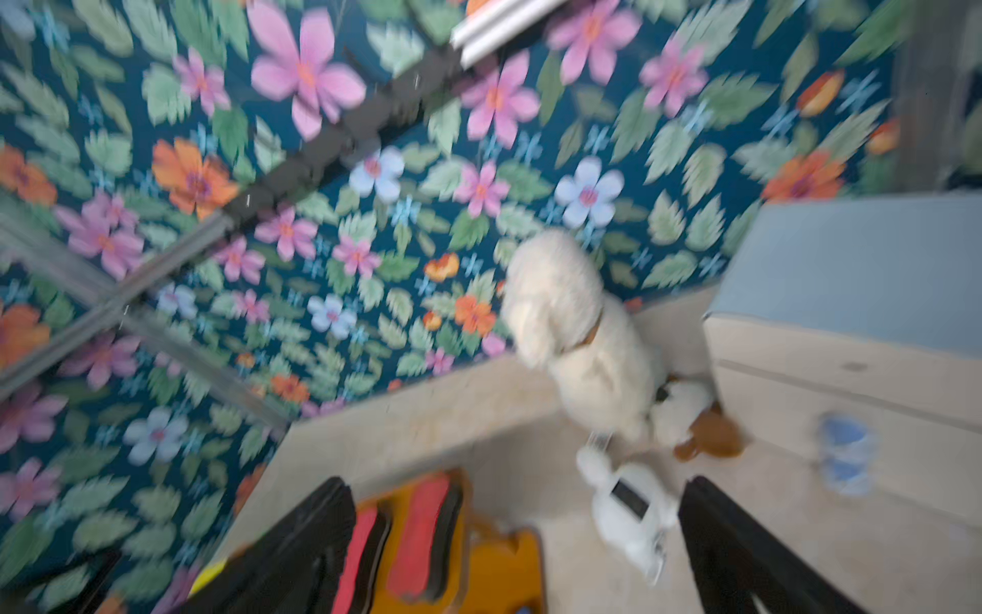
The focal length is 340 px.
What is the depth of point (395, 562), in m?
0.245
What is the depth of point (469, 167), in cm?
46.5
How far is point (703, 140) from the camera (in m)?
0.422
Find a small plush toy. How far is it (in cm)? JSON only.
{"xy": [635, 510], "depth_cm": 30.6}
